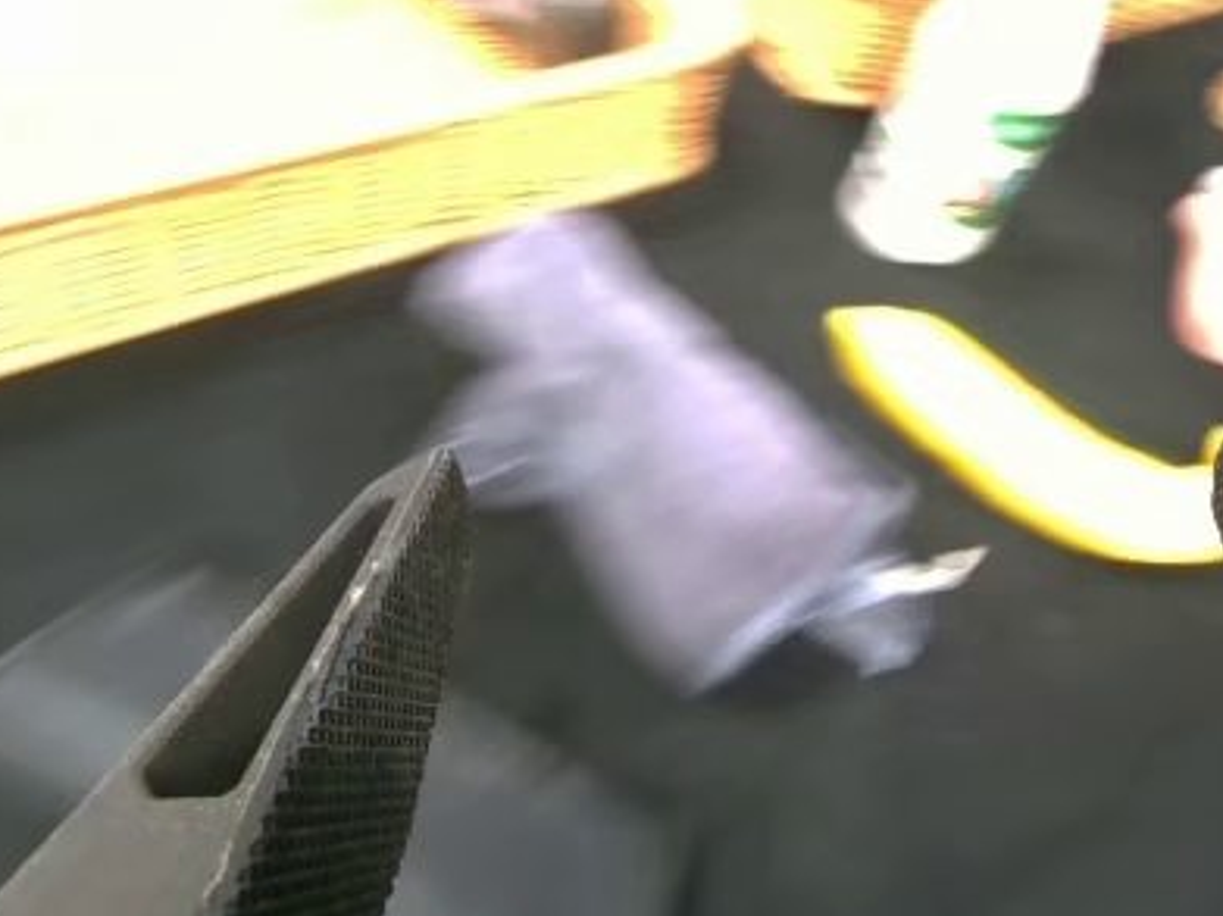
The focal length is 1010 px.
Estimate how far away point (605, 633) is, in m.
0.324
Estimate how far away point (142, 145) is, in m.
0.357
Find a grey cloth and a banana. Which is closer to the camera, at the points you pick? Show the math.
Grey cloth: at (624, 423), depth ~ 31.8 cm
Banana: at (1108, 501), depth ~ 37.1 cm
Compare the depths: 31.8 < 37.1
Closer to the camera: grey cloth
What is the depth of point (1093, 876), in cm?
32.7
